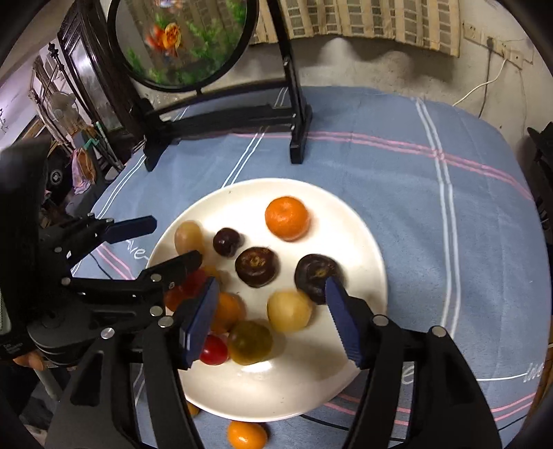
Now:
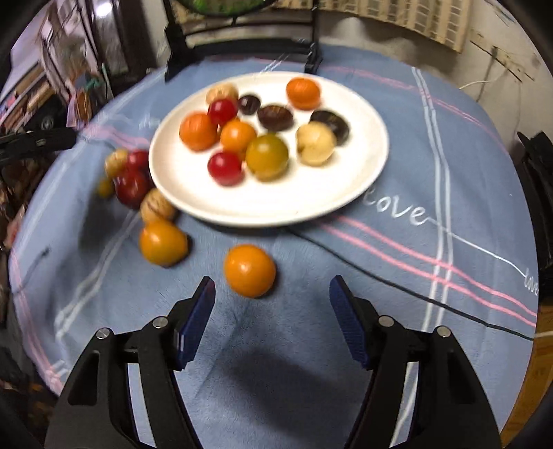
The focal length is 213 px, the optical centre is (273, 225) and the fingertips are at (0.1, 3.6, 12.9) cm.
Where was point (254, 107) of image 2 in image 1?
[234, 245]
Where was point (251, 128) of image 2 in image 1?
[231, 299]
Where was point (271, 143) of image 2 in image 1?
[249, 341]
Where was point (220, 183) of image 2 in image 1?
[210, 364]
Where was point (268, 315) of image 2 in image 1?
out of view
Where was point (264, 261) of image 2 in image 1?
[258, 434]
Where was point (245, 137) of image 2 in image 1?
[227, 314]
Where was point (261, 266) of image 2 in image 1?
[256, 437]
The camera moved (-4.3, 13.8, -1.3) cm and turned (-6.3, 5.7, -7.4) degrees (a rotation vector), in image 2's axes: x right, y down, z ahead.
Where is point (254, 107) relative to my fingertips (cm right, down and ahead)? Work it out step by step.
Same point in image 1: (234, 245)
Lens distortion: too large to triangulate
Depth ≈ 23.7 cm
Right of the camera ≈ -2.4 cm
Down from the camera ≈ -14.8 cm
Offset = (right, down, depth) − fingertips = (-2.4, -14.8, 23.7) − (0.1, 3.6, 12.9) = (-2.5, -18.4, 10.8) cm
Would the fingertips close on that exact spot? no
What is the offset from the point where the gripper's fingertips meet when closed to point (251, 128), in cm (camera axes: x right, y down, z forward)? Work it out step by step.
Same point in image 1: (231, 299)
Lens distortion: too large to triangulate
Depth ≈ 18.4 cm
Right of the camera ≈ -2.1 cm
Down from the camera ≈ -9.1 cm
Offset = (right, down, depth) − fingertips = (-2.1, -9.1, 18.4) − (0.1, 3.6, 12.9) = (-2.2, -12.7, 5.5) cm
Would the fingertips close on that exact spot? no
